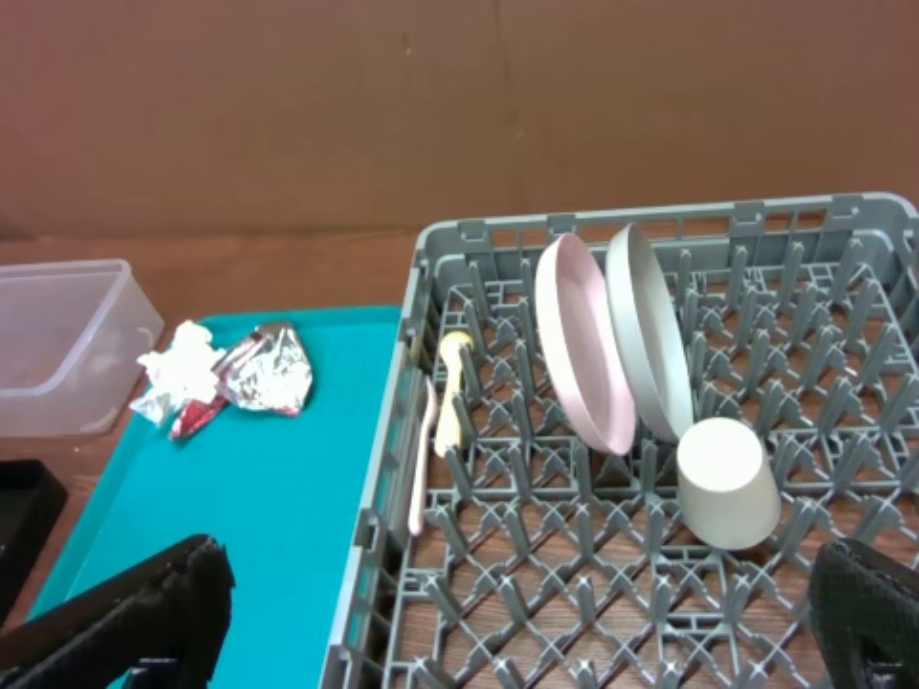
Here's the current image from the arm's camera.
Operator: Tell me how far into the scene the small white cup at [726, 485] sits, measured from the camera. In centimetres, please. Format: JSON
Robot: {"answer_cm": 41.4}
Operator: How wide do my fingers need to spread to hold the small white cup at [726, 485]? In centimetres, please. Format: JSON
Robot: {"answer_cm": 6.6}
